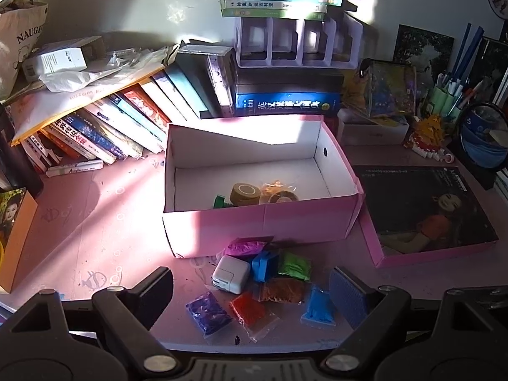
Relative to the tote bag at <3, 44>, which way is the white charger in the photo: right or left? right
right or left: where does the open pink box at <261, 227> have to go to get to the tote bag at <3, 44>? left
relative to the white charger, is the tote bag at <3, 44> down or up in the photo up
Picture-wise, does getting the tote bag at <3, 44> to the open pink box at <261, 227> require moving it down or up? down
Fingers open to 3 cm. Is the white charger narrow enough for them? No
